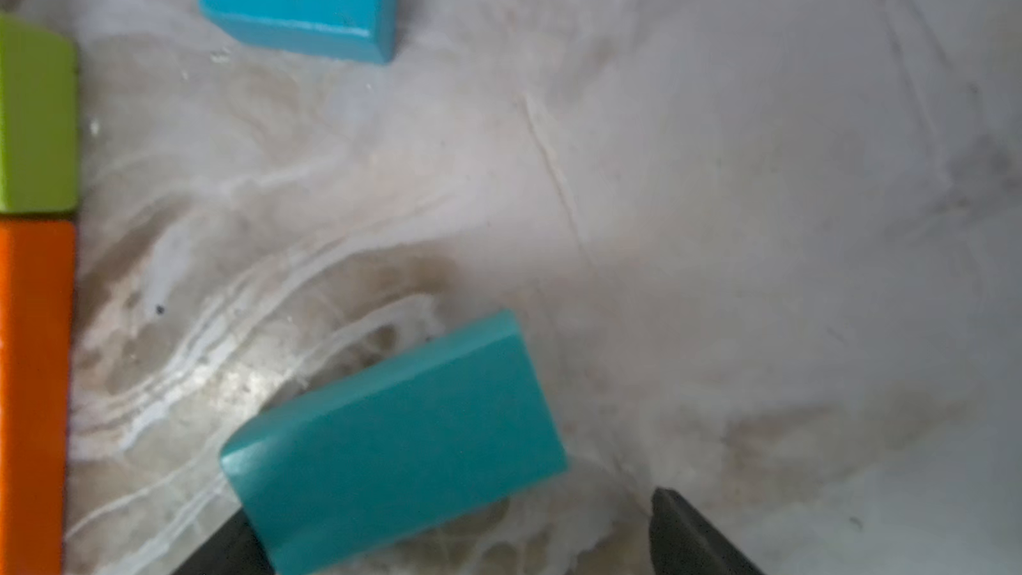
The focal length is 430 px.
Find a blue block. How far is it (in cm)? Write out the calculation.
Location: (396, 449)
Edge pixels: (246, 512), (540, 389)
Size in pixels = √((540 - 246)² + (512 - 389)²) = 319 px
Actual size ≈ 6.0 cm
Depth = focal length · actual size / size in pixels = 430 · 6.0 / 319 = 8.1 cm
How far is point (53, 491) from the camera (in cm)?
9.1
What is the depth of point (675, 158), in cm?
8.7
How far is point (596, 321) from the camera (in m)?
0.092
